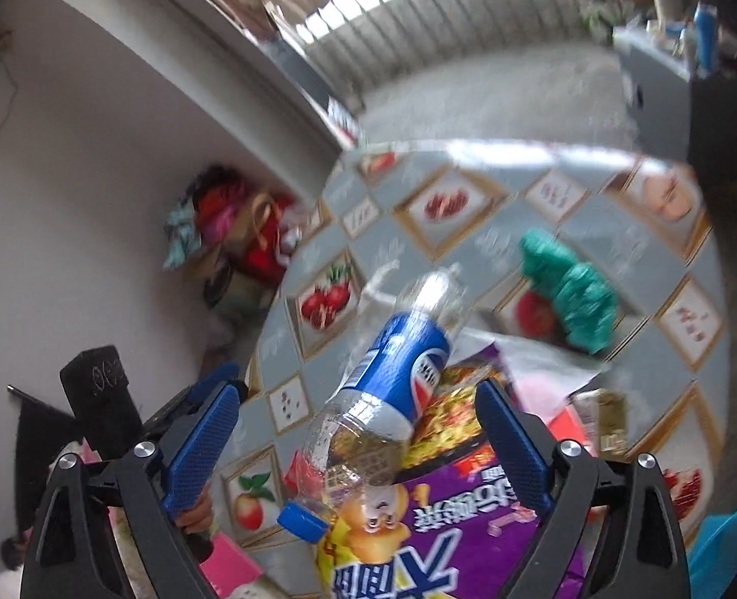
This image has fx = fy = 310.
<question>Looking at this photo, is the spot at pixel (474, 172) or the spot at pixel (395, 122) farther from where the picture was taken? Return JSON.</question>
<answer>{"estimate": "spot at pixel (395, 122)"}</answer>
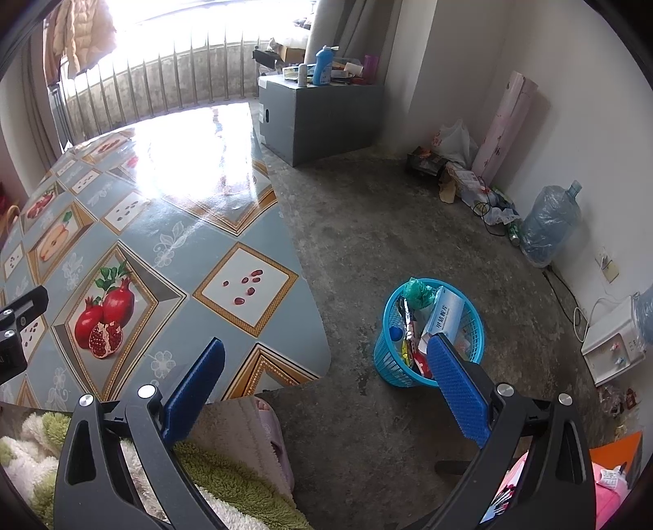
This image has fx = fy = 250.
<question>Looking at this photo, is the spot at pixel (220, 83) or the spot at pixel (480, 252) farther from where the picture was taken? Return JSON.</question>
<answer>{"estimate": "spot at pixel (220, 83)"}</answer>
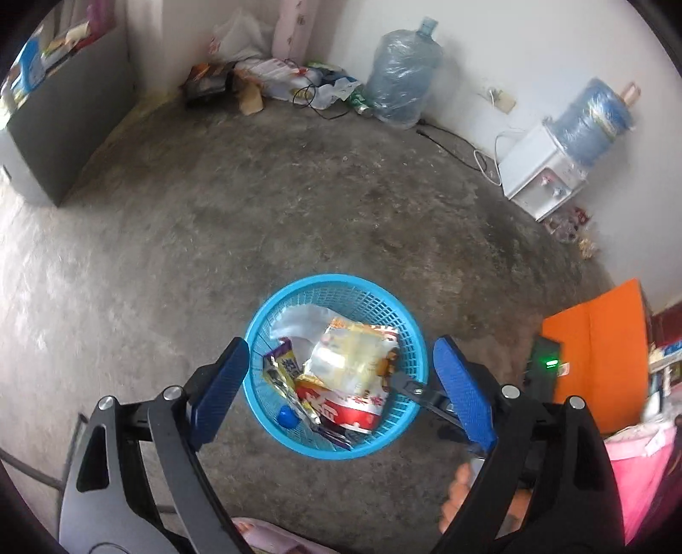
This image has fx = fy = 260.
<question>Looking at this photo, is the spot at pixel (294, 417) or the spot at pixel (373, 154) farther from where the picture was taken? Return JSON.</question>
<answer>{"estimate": "spot at pixel (373, 154)"}</answer>
